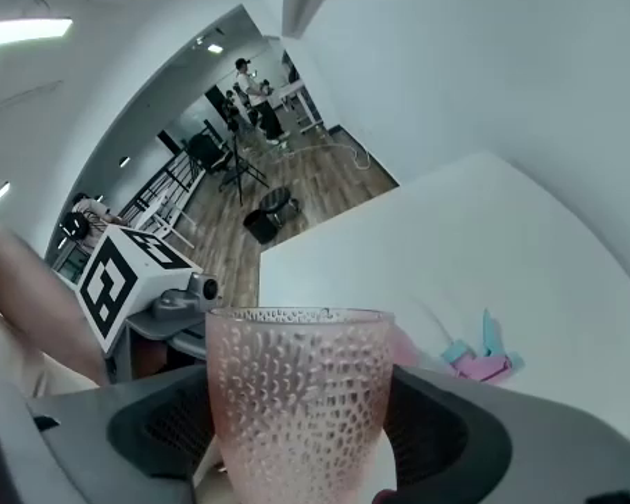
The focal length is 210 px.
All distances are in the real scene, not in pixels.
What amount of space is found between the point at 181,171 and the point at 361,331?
5.559 metres

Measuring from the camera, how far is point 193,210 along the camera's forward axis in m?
3.767

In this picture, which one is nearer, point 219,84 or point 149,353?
point 149,353

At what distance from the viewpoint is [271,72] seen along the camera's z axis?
3.439 m

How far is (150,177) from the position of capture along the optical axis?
3993mm

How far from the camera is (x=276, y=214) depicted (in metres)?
2.062

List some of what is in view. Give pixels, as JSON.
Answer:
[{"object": "pink dimpled glass cup", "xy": [299, 414]}]

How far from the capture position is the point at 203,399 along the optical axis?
61 mm

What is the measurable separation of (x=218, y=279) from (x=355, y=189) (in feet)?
5.158

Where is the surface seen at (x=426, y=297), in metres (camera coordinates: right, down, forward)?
(0.160, 0.064, 0.280)

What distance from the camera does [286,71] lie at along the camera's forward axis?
3.391m

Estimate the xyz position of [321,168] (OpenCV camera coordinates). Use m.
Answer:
(0.079, -0.980, 2.402)

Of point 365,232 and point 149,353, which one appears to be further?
point 365,232

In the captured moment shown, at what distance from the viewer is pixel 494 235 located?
28.2 cm

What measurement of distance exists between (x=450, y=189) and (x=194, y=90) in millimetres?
5217

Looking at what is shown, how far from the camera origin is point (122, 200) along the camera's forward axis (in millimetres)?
3792

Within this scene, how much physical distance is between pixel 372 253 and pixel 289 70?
463.2cm

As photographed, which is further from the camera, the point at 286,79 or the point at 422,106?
the point at 286,79
